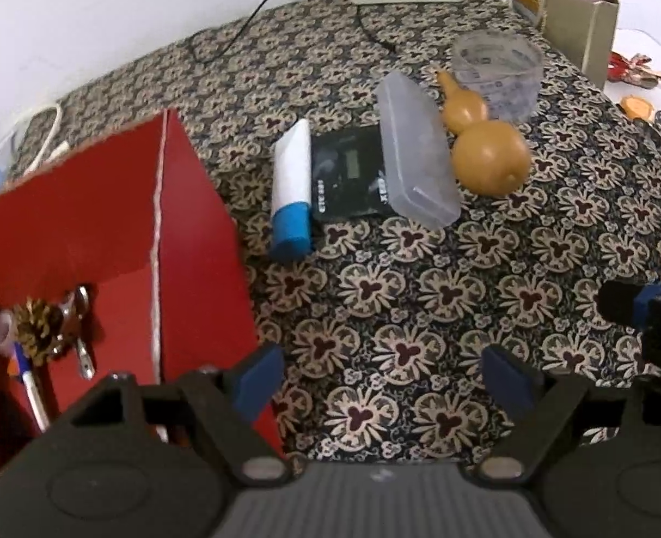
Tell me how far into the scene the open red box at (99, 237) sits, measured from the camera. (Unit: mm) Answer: About 272 millimetres.
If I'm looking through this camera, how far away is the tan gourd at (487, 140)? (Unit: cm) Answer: About 25.1 centimetres.
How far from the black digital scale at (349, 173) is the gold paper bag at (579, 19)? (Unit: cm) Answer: About 36.9 centimetres.
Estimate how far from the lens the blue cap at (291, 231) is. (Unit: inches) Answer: About 10.6 inches.
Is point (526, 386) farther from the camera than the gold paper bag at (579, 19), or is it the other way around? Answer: The gold paper bag at (579, 19).
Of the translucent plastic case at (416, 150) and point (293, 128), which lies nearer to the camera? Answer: The translucent plastic case at (416, 150).
